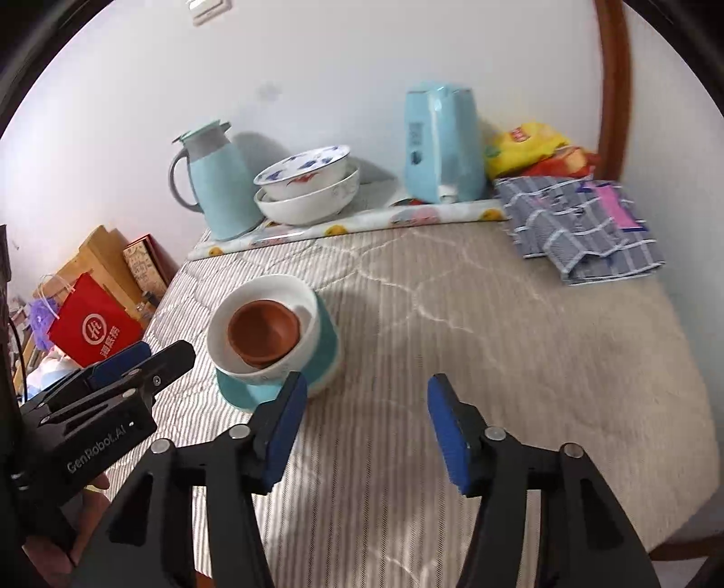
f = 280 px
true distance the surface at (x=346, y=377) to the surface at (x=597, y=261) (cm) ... 37.8
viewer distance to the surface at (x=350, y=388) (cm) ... 27.3
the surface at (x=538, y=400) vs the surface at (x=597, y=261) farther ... surface at (x=597, y=261)
